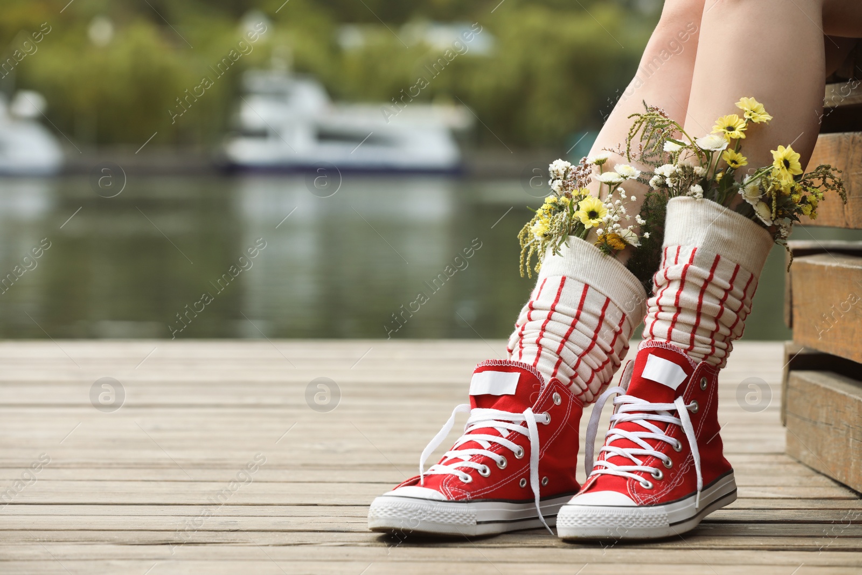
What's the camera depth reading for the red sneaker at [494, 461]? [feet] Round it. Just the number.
5
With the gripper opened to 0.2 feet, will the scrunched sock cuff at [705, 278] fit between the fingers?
No
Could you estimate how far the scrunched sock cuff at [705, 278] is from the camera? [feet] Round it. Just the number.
5
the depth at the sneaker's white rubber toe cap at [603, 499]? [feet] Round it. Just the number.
5
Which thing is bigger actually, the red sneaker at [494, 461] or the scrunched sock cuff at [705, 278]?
red sneaker
